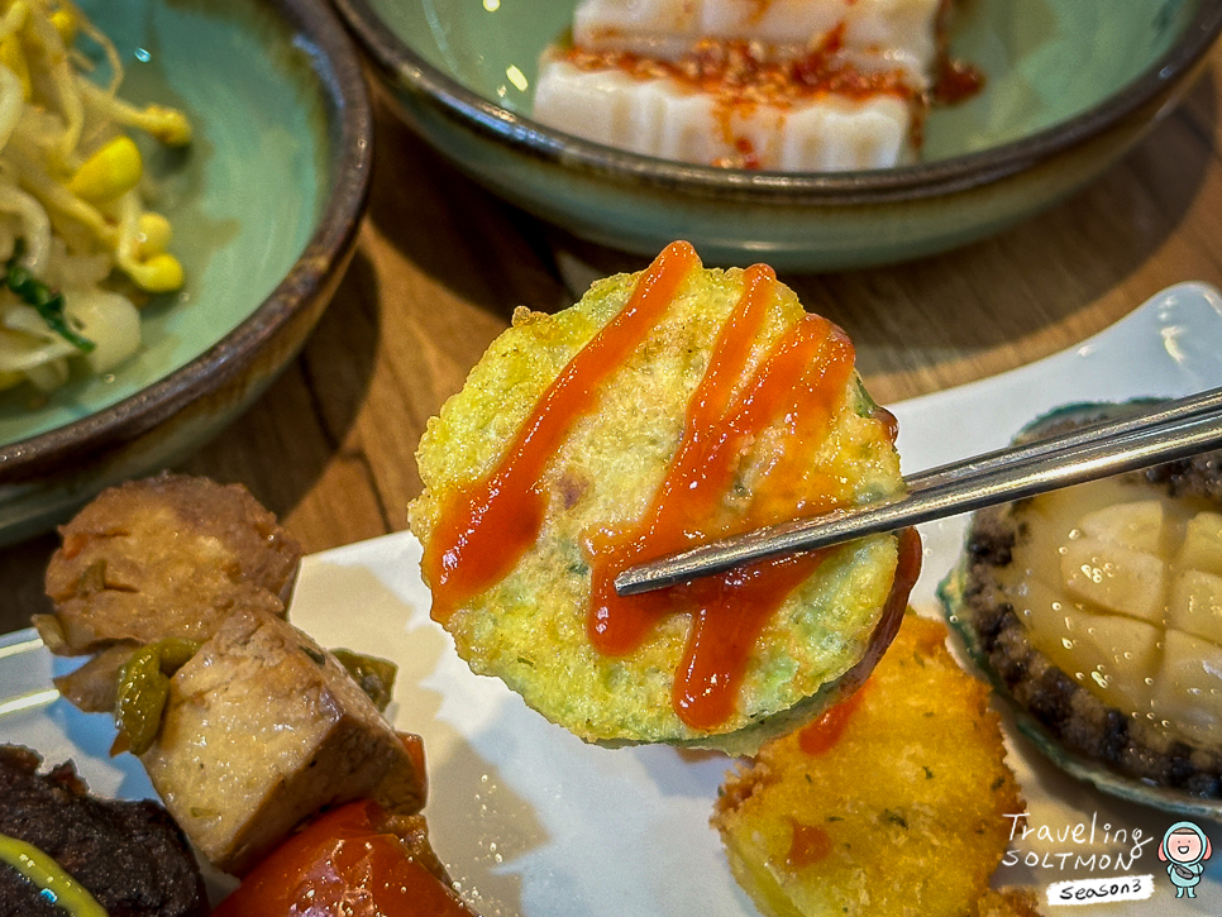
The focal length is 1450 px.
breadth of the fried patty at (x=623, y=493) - 0.05 meters
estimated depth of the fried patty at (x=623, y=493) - 0.15 meters
